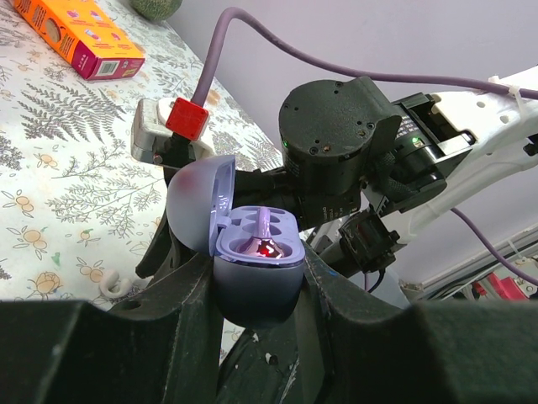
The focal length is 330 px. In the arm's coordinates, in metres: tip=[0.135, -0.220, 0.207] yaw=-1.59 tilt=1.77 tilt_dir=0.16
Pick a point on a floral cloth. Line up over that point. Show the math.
Floral cloth: pixel (82, 205)
Spot straight below the gripper: (82, 392)
Offset right in the picture: about -0.076 m
Offset up in the picture: about 0.153 m
Picture right, in the arm's axes = (cos(yaw), sin(yaw)) = (cos(-1.59), sin(-1.59)) = (-0.019, -1.000)
Picture up, in the arm's axes = (-sin(yaw), cos(yaw)) = (1.000, -0.019)
Move = offset right * picture right + offset up * picture up = -0.076 * (-0.019, -1.000) + 0.153 * (1.000, -0.019) = (0.154, 0.073) m
New position = tip + move = (0.135, -0.220) + (0.154, 0.073) = (0.289, -0.147) m
Length of the move = sqrt(0.154^2 + 0.073^2) = 0.170 m
Lined up already (within 0.02 m)? 0.170 >= 0.02, so no
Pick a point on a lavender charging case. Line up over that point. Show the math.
Lavender charging case: pixel (256, 288)
Spot straight below the gripper: (82, 392)
Offset right in the picture: about -0.019 m (measured in the arm's xy plane; from this camera angle, the point appears right of the landing spot)
Offset up in the picture: about -0.050 m (measured in the arm's xy plane; from this camera angle, the point appears above the landing spot)
Picture right, in the arm's axes = (cos(yaw), sin(yaw)) = (cos(-1.59), sin(-1.59)) = (-0.019, -1.000)
Picture up, in the arm's axes = (-sin(yaw), cos(yaw)) = (1.000, -0.019)
Move = offset right * picture right + offset up * picture up = -0.019 * (-0.019, -1.000) + (-0.050) * (1.000, -0.019) = (-0.050, 0.020) m
New position = tip + move = (0.135, -0.220) + (-0.050, 0.020) = (0.085, -0.200) m
Length of the move = sqrt((-0.050)^2 + 0.020^2) = 0.054 m
Lined up already (within 0.02 m)? 0.054 >= 0.02, so no
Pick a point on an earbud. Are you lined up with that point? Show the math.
Earbud: pixel (261, 244)
Spot straight below the gripper: (82, 392)
Offset right in the picture: about -0.022 m (measured in the arm's xy plane; from this camera angle, the point appears right of the landing spot)
Offset up in the picture: about -0.038 m (measured in the arm's xy plane; from this camera angle, the point appears above the landing spot)
Picture right, in the arm's axes = (cos(yaw), sin(yaw)) = (cos(-1.59), sin(-1.59)) = (-0.019, -1.000)
Picture up, in the arm's axes = (-sin(yaw), cos(yaw)) = (1.000, -0.019)
Move = offset right * picture right + offset up * picture up = -0.022 * (-0.019, -1.000) + (-0.038) * (1.000, -0.019) = (-0.038, 0.023) m
New position = tip + move = (0.135, -0.220) + (-0.038, 0.023) = (0.097, -0.197) m
Length of the move = sqrt((-0.038)^2 + 0.023^2) = 0.044 m
Lined up (within 0.02 m)? 0.044 >= 0.02, so no
